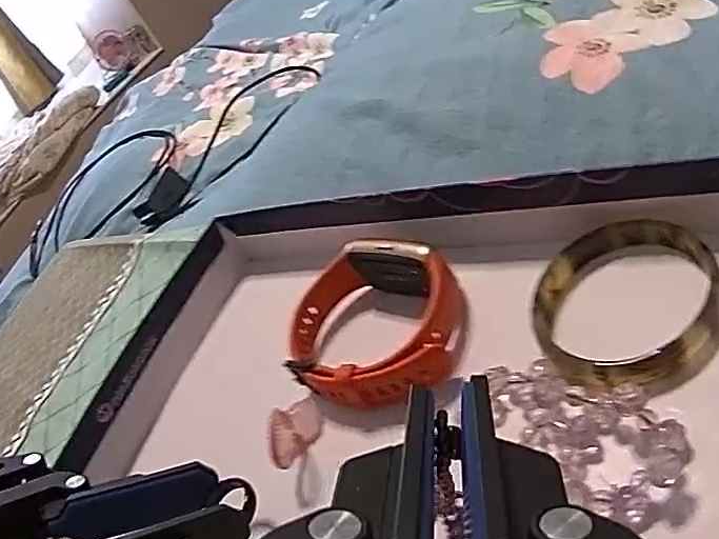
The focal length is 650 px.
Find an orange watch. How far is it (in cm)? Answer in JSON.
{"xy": [399, 267], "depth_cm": 23.6}
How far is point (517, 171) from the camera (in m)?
0.42
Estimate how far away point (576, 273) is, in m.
0.22
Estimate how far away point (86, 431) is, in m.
0.24
